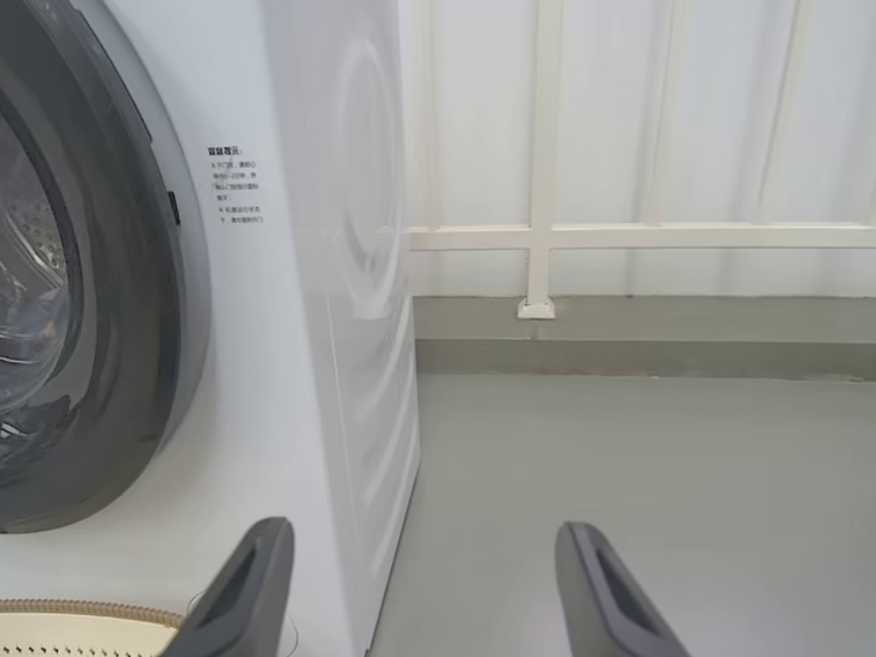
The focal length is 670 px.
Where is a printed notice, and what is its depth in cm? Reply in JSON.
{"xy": [233, 169], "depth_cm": 40.4}
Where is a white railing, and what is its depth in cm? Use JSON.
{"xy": [857, 233], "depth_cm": 111.9}
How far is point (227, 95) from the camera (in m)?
0.383
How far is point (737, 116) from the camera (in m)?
1.101
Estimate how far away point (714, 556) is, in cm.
78.1
